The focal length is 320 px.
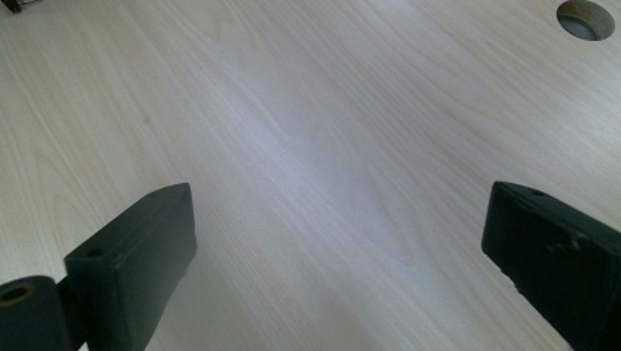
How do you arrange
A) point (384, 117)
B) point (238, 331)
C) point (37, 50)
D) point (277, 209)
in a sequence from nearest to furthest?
point (238, 331)
point (277, 209)
point (384, 117)
point (37, 50)

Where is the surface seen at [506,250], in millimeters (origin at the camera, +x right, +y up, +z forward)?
(55, -21, 88)

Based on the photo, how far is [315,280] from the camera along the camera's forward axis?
0.667 feet

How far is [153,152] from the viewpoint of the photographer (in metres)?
0.23

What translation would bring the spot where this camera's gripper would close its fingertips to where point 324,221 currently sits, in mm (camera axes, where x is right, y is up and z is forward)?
(1, -23, 104)

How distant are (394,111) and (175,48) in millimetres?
191

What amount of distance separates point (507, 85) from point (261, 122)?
20.0 centimetres

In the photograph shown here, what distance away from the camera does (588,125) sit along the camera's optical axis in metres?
0.24

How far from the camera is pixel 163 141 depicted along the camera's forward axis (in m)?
0.24

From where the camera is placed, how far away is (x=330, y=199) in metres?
0.22

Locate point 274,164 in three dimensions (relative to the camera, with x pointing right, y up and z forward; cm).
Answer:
(-2.5, 0.9, 23.2)

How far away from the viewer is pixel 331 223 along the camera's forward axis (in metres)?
0.22

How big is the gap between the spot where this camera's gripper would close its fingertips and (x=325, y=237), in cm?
10.6

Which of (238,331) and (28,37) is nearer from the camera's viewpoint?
(238,331)

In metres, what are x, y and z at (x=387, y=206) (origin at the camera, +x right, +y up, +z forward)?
(0.054, -0.021, 0.220)

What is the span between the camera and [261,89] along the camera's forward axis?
10.02 inches

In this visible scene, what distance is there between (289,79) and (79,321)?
22.5 cm

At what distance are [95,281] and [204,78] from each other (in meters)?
0.23

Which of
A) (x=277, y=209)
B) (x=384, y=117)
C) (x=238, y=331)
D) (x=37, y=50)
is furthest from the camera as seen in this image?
(x=37, y=50)

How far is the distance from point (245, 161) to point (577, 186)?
0.24m

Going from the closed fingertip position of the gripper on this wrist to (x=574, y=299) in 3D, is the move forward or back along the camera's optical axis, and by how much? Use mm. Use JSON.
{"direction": "back", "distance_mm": 44}

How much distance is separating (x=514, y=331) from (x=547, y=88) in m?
0.19

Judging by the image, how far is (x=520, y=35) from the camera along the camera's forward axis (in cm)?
27.3

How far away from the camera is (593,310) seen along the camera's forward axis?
0.212 ft

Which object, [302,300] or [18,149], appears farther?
[18,149]

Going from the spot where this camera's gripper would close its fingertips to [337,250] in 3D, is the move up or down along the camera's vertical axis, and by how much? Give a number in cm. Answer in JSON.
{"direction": "down", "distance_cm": 4.1}

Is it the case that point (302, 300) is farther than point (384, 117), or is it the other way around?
point (384, 117)
